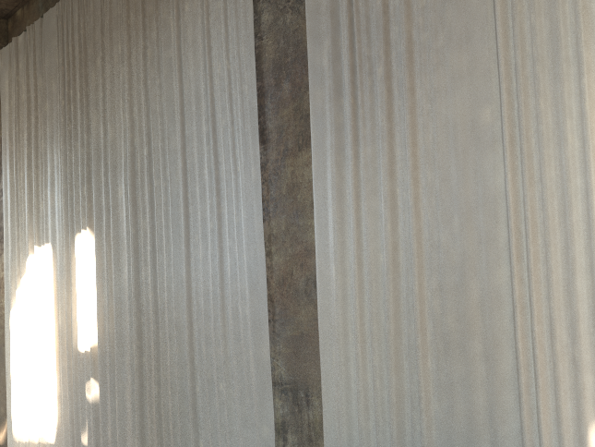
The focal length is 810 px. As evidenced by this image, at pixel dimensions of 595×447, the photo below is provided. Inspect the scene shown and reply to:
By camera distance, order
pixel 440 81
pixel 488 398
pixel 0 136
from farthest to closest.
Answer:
1. pixel 0 136
2. pixel 440 81
3. pixel 488 398

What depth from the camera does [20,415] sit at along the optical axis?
48.6 feet

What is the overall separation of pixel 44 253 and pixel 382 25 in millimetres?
8218

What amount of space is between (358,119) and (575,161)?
2.74 metres

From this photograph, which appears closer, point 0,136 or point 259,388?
point 259,388

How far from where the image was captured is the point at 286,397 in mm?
9977

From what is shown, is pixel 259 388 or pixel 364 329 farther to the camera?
pixel 259 388

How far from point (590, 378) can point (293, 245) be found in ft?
13.8

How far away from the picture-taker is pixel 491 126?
26.6 ft

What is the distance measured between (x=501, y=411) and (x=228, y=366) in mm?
4135

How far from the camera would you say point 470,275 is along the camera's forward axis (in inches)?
317

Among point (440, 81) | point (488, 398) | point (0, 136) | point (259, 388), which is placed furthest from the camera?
point (0, 136)

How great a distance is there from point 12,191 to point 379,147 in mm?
9320

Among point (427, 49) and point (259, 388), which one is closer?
point (427, 49)

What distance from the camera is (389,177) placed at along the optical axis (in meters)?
8.93

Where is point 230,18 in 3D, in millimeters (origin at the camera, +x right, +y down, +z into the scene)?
(-911, -2696, 11280)

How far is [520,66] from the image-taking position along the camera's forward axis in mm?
7930

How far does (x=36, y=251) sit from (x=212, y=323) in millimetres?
5461

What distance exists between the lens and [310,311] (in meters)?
9.84

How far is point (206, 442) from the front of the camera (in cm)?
1083

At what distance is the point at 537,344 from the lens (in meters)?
7.41

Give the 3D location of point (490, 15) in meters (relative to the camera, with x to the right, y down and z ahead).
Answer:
(1.86, -1.98, 8.30)

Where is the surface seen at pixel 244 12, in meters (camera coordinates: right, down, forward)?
(-0.70, -2.73, 11.09)
